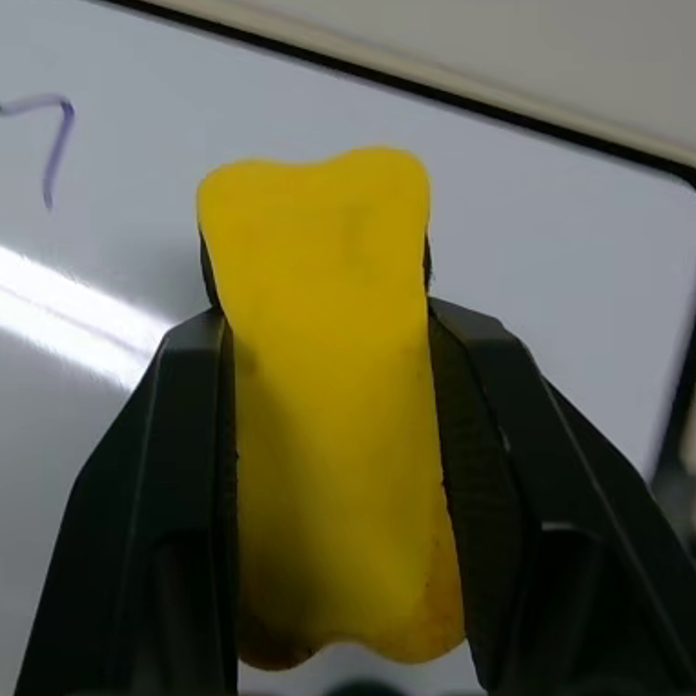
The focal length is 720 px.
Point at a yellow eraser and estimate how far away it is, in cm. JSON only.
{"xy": [327, 378], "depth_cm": 9.3}
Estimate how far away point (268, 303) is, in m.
0.098
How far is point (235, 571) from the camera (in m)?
0.073
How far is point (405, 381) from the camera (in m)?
0.092
